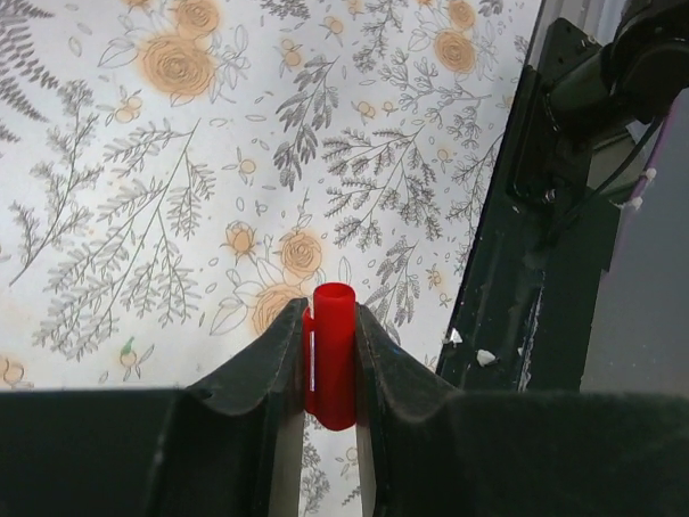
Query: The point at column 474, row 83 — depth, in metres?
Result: 0.37 metres.
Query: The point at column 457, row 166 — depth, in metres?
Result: 0.34 metres.
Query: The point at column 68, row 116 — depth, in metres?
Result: 0.25 metres.
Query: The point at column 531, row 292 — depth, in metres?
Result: 0.34 metres.
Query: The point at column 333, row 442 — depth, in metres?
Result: 0.26 metres.
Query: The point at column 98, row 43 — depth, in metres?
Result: 0.26 metres.
